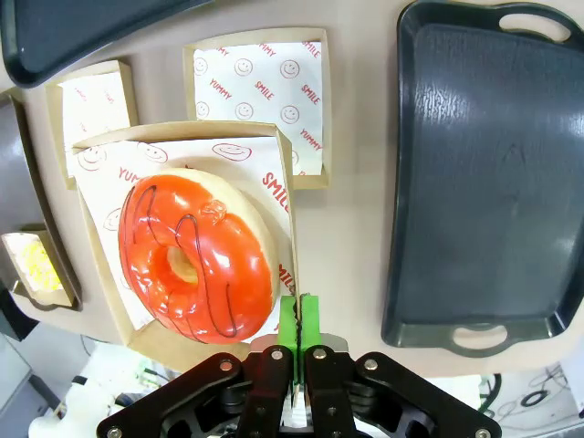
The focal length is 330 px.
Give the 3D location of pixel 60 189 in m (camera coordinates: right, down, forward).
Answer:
(-0.339, -0.055, 0.398)

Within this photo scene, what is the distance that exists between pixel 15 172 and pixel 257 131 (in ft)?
1.68

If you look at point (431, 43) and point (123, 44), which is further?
point (123, 44)

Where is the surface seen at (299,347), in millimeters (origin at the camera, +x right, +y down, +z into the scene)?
(2, 43, 114)

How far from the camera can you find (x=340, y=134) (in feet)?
1.01

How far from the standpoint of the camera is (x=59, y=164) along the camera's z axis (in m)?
0.37

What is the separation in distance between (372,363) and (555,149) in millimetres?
327

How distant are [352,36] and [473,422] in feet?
0.97

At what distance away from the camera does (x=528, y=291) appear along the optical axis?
35.0 centimetres

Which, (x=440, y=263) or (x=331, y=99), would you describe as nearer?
(x=331, y=99)

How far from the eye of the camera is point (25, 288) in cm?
53.0

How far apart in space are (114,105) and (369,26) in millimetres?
286

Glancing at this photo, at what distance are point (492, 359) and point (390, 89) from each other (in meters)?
0.42

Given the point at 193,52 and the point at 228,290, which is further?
the point at 193,52

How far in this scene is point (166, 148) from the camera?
13.9 centimetres

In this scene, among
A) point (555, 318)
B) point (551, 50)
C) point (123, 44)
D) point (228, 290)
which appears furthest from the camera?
point (555, 318)

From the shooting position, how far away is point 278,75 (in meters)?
0.29

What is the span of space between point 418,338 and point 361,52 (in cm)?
34.3

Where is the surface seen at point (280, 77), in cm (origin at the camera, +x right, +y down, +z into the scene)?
(-1.1, -13.9, 28.7)

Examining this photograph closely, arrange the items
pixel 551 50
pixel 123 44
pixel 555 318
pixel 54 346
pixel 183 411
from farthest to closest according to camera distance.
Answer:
1. pixel 54 346
2. pixel 555 318
3. pixel 123 44
4. pixel 551 50
5. pixel 183 411

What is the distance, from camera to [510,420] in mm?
1855

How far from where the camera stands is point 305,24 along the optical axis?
0.862 feet

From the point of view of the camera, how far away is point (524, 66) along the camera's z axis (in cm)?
23.5
